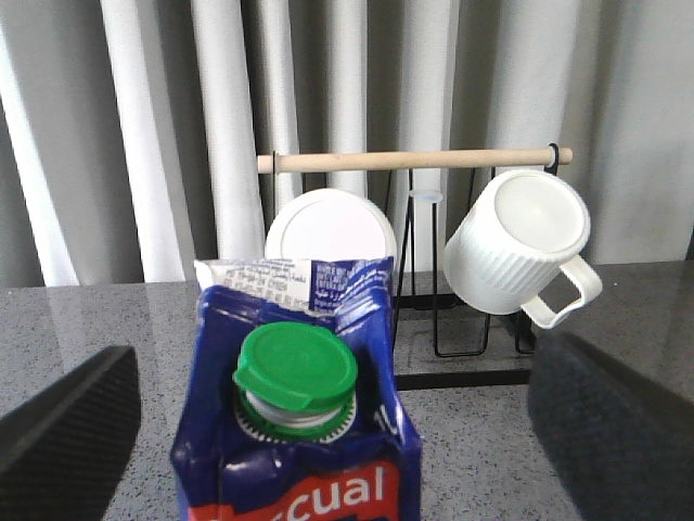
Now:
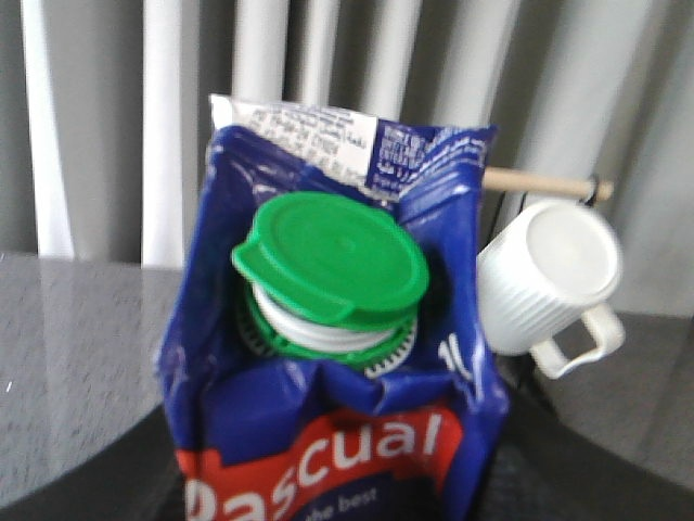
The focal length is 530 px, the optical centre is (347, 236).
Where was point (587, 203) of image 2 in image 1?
[551, 168]
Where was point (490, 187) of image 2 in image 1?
[459, 167]
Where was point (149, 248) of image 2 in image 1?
[148, 265]
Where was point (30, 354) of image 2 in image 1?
[50, 378]
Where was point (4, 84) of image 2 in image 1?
out of view
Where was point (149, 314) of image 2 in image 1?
[156, 327]
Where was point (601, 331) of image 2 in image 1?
[577, 282]
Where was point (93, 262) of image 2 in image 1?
[97, 286]
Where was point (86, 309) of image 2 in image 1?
[96, 331]
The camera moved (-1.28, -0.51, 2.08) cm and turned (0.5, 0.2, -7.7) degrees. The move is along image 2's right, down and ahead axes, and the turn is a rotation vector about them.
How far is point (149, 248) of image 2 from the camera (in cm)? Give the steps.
In image 1: (148, 265)
Lens distortion: small
With the camera's turn undone = (148, 265) rotated by (-0.5, -0.2, 7.7) degrees = (143, 243)
Disparity in x = 143 - 149 = -6 px, too small to triangulate
Estimated depth: about 55.5 cm
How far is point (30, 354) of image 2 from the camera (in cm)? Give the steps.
In image 1: (50, 378)
Lens distortion: small
With the camera's turn undone = (50, 378) rotated by (-0.5, -0.2, 7.7) degrees = (30, 342)
Disparity in y = 342 - 354 = -12 px
Pixels from centre = 342 - 236 = 106 px
Depth = (focal length * move down - pixels from centre * move ahead) / disparity = (530 * (-0.51) - 106 * 2.08) / (-12) = (-270.3 - 220.48) / (-12) = -490.78 / (-12) = 40.9 cm
